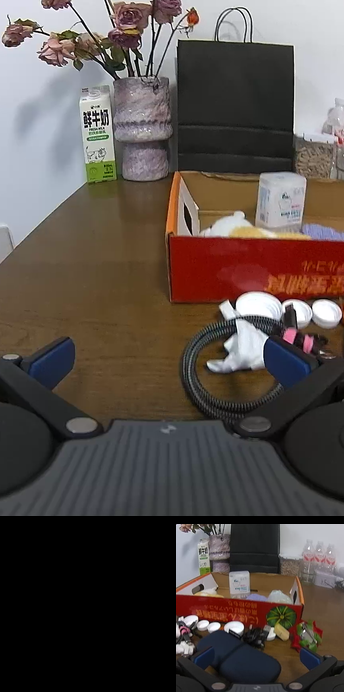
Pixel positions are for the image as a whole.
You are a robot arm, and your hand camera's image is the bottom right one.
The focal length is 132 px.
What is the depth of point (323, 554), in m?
0.589
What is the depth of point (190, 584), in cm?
37.1
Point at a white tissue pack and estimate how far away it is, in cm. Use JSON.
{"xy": [239, 584], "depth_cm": 40.0}
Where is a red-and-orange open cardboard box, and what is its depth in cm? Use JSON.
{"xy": [239, 611], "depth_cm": 27.1}
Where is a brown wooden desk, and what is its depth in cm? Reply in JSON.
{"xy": [337, 630], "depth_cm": 28.8}
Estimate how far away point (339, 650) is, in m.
0.231
